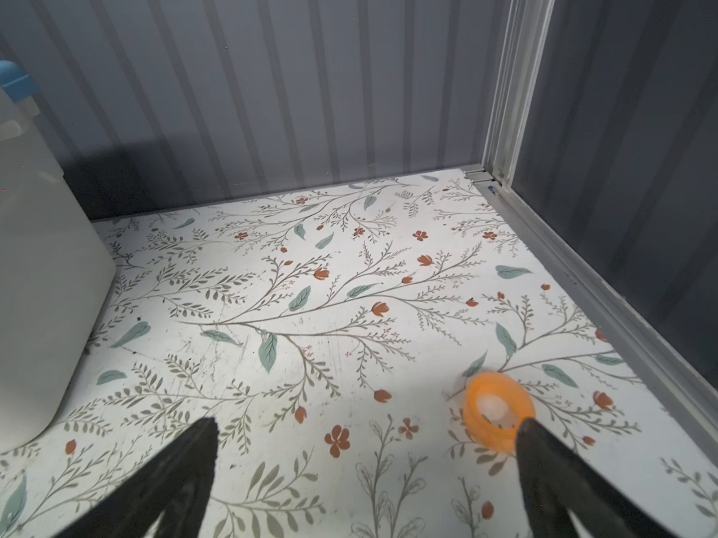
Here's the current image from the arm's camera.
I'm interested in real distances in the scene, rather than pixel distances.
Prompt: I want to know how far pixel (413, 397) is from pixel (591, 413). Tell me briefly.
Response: Estimated: 11.3 cm.

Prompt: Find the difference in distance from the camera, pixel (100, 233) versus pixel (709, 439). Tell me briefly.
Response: Pixel (100, 233) sits 21.5 cm further back.

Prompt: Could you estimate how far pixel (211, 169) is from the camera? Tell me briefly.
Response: The camera is 44.4 cm from pixel (211, 169).

